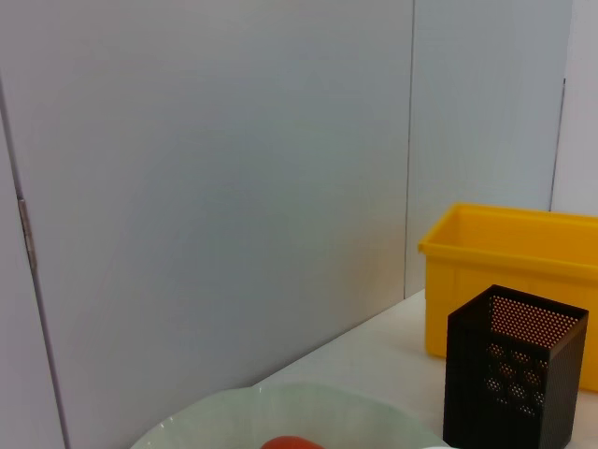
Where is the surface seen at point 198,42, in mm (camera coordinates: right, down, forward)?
(-69, -134, 416)

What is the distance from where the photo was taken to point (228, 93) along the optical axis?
0.444 meters

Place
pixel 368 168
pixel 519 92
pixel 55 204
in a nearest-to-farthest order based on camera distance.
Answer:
pixel 55 204
pixel 368 168
pixel 519 92

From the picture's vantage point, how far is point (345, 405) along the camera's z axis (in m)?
0.414

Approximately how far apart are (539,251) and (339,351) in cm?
23.0

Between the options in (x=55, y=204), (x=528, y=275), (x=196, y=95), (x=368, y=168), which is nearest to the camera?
(x=55, y=204)

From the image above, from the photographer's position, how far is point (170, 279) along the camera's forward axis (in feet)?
1.448

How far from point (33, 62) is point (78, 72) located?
0.027 metres

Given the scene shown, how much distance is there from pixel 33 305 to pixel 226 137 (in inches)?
7.31

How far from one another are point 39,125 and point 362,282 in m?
0.373

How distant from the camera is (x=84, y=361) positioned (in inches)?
15.94

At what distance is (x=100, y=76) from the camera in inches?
14.59

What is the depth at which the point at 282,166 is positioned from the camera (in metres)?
0.500

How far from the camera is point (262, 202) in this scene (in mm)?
492

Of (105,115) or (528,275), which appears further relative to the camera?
(528,275)

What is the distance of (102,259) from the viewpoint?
1.304 feet

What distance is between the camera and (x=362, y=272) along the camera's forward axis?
614 millimetres

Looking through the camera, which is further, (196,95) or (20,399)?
(196,95)

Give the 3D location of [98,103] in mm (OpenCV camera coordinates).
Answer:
(-126, -81, 373)

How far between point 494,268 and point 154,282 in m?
0.285

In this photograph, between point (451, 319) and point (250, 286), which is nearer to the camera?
point (451, 319)

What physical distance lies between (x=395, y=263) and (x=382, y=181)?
10.6 centimetres

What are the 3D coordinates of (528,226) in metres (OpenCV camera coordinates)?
(0.243, 0.000, 0.593)
